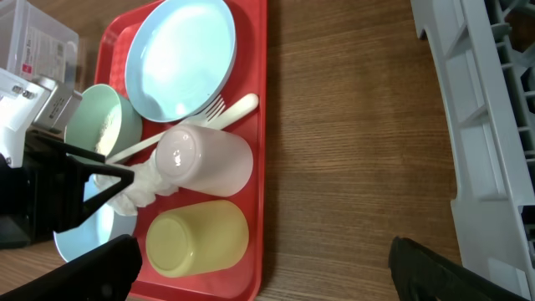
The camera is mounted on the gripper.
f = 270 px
Of the white cup at (203, 155) and the plate at (182, 49), the object located closer to the end-effector's fingertips is the white cup.
For the yellow cup at (197, 235) and the red tray at (231, 283), the object farther from the fingertips of the gripper is the red tray.
